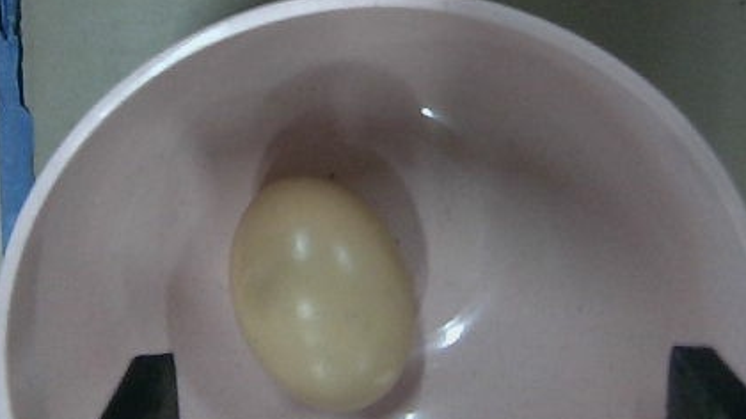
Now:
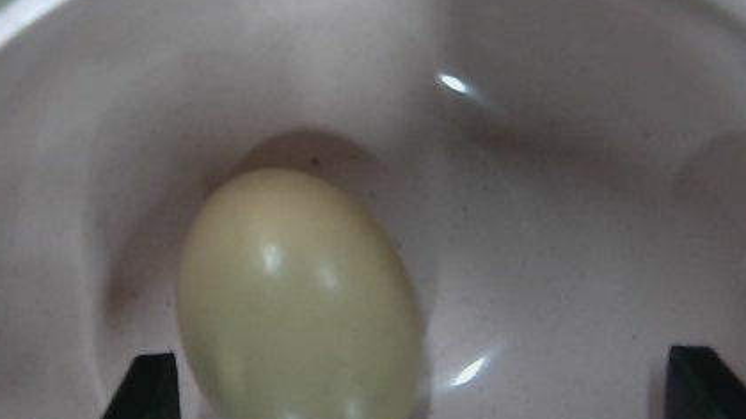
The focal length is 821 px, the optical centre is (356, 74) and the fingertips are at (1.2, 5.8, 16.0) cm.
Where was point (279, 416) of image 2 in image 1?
[307, 367]
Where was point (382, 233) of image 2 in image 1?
[385, 232]
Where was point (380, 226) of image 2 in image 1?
[384, 226]
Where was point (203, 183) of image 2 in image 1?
[247, 193]
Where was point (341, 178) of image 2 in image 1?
[353, 186]
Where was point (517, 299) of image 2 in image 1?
[490, 278]
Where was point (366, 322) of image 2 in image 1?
[372, 292]
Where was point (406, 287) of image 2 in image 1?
[404, 273]
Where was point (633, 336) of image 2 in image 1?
[579, 310]
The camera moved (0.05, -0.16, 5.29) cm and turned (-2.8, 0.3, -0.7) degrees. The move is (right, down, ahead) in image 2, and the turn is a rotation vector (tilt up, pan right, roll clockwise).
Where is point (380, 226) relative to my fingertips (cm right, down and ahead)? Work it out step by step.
In image 1: (384, 226)
Lens distortion: small
Corrected for the turn = (384, 226) rotated by (2.8, -0.3, 0.7) degrees = (378, 185)
Shift in y = 185 − 226 = -41 px
Pixels from centre = 185 − 74 = 111 px
Depth = (focal length × move down − pixels from centre × move ahead) ÷ shift = (821 × (-0.16) − 111 × 5.29) ÷ (-41) = (-131.36 − 587.19) ÷ (-41) = -718.55 ÷ (-41) = 17.5 cm
Right of the camera = (x − centre x) × depth ÷ focal length = (380 − 356) × 17.5 ÷ 821 = 0.5 cm
Down from the camera = (y − centre y) × depth ÷ focal length = (226 − 74) × 17.5 ÷ 821 = 3.2 cm
From the fingertips = (right, down, depth) − fingertips = (0.5, 3.2, 17.5) − (1.2, 5.8, 16.0) = (-0.7, -2.6, 1.5) cm
Between the fingers? no
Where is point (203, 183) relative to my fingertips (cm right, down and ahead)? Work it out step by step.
In image 1: (247, 193)
Lens distortion: small
Corrected for the turn = (247, 193) rotated by (2.8, -0.3, 0.7) degrees = (242, 151)
Shift in x = 242 − 203 = 39 px
Pixels from centre = 242 − 356 = -114 px
Depth = (focal length × move right − pixels from centre × move ahead) ÷ shift = (821 × 0.05 − (-114) × 5.29) ÷ 39 = (41.05 − (-603.06)) ÷ 39 = 644.11 ÷ 39 = 16.5 cm
Right of the camera = (x − centre x) × depth ÷ focal length = (203 − 356) × 16.5 ÷ 821 = -3.1 cm
Down from the camera = (y − centre y) × depth ÷ focal length = (183 − 74) × 16.5 ÷ 821 = 2.2 cm
From the fingertips = (right, down, depth) − fingertips = (-3.1, 2.2, 16.5) − (1.2, 5.8, 16.0) = (-4.3, -3.6, 0.5) cm
Between the fingers? no
